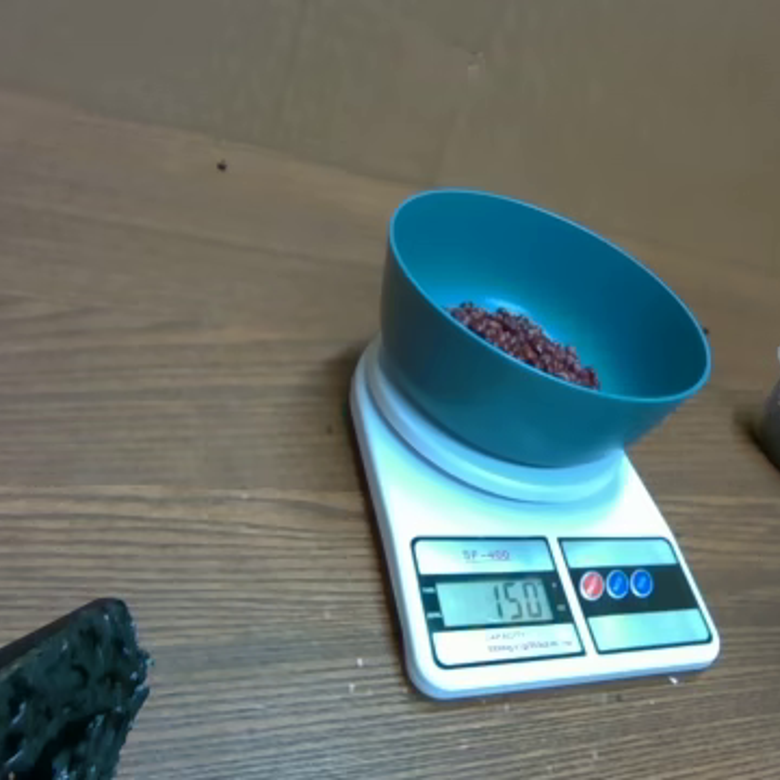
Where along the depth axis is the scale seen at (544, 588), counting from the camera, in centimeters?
30.7 centimeters.

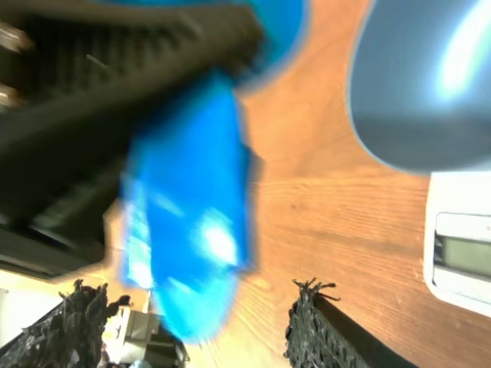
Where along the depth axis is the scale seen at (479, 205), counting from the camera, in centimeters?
21.1 centimeters.

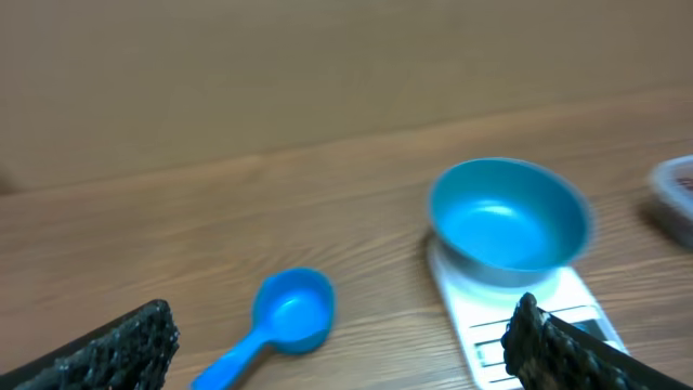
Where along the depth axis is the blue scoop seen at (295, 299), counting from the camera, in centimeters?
43.0 centimeters.

